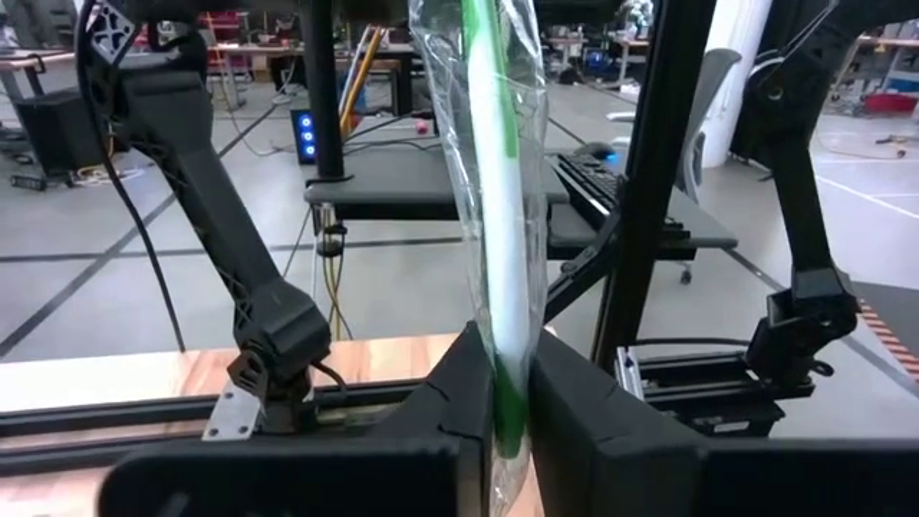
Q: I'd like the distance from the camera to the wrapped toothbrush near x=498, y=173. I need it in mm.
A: 89 mm
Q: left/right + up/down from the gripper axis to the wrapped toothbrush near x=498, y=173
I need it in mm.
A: 3 mm to the left, 41 mm up
